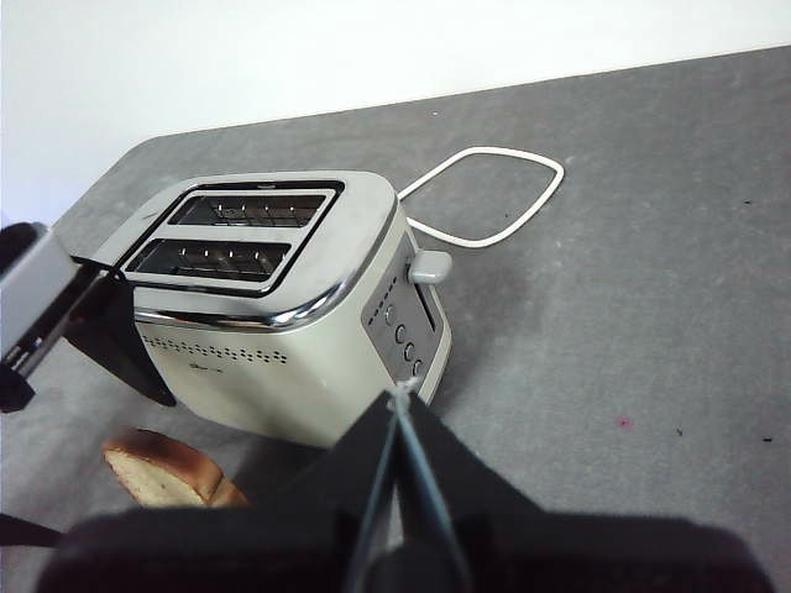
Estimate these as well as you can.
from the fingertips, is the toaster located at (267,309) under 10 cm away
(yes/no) No
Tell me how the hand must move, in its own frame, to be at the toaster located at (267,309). 8.1 cm to the left, 5.6 cm down, 19.1 cm forward
